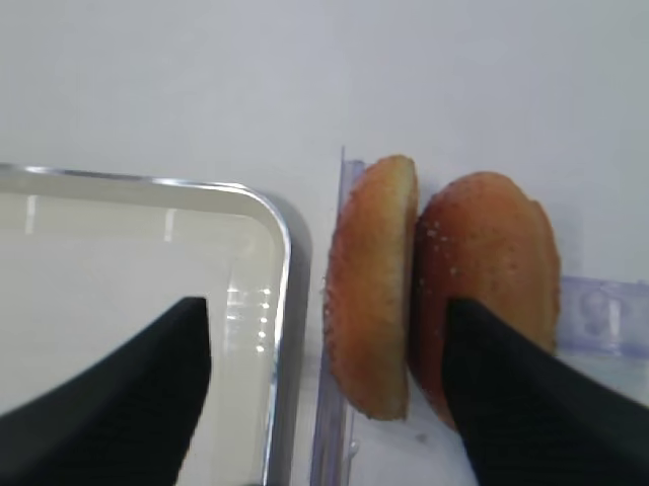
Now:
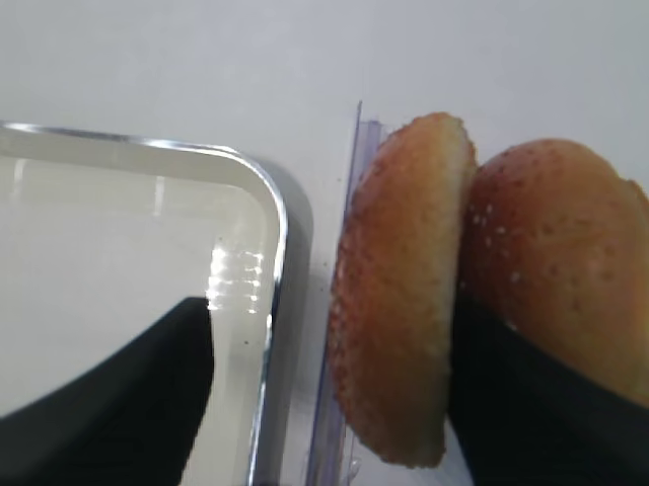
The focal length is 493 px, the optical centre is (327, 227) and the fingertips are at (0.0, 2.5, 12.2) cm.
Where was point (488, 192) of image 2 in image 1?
[436, 213]
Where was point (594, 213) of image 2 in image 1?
[503, 223]
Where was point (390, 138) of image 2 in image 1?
[361, 174]
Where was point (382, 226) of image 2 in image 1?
[354, 236]
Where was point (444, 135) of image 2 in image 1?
[397, 171]
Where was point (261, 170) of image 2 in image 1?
[267, 202]
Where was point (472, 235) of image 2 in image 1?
[425, 243]
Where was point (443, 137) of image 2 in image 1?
[396, 172]
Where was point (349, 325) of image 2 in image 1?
[335, 309]
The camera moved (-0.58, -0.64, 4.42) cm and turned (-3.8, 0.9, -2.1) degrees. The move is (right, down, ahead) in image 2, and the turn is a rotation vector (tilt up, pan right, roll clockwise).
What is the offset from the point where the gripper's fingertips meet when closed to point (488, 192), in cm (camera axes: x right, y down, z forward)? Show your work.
In image 1: (436, 213)
Lens distortion: small
With the camera's turn undone = (436, 213) rotated by (3.8, -0.9, 2.1) degrees = (429, 184)
Disparity in x = 429 - 488 = -59 px
Pixels from centre = 429 - 327 = 102 px
Depth = (focal length * move right - pixels from centre * move ahead) / disparity = (493 * (-0.58) - 102 * 4.42) / (-59) = (-285.94 - 450.84) / (-59) = -736.78 / (-59) = 12.5 cm
Right of the camera = (x - centre x) * depth / focal length = (488 - 327) * 12.5 / 493 = 4.1 cm
Down from the camera = (y - centre y) * depth / focal length = (192 - 227) * 12.5 / 493 = -0.9 cm
From the fingertips = (right, down, depth) - fingertips = (4.1, -0.9, 12.5) - (0.0, 2.5, 12.2) = (4.1, -3.4, 0.3) cm
Between the fingers? no
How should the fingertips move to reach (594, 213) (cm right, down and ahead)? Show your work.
In image 1: (503, 223)
Lens distortion: small
With the camera's turn undone = (503, 223) rotated by (3.8, -0.9, 2.1) degrees = (495, 197)
Disparity in x = 495 - 594 = -99 px
Pixels from centre = 495 - 327 = 168 px
Depth = (focal length * move right - pixels from centre * move ahead) / disparity = (493 * (-0.58) - 168 * 4.42) / (-99) = (-285.94 - 742.56) / (-99) = -1028.5 / (-99) = 10.4 cm
Right of the camera = (x - centre x) * depth / focal length = (594 - 327) * 10.4 / 493 = 5.6 cm
Down from the camera = (y - centre y) * depth / focal length = (213 - 227) * 10.4 / 493 = -0.3 cm
From the fingertips = (right, down, depth) - fingertips = (5.6, -0.3, 10.4) - (0.0, 2.5, 12.2) = (5.6, -2.8, -1.8) cm
Between the fingers? no
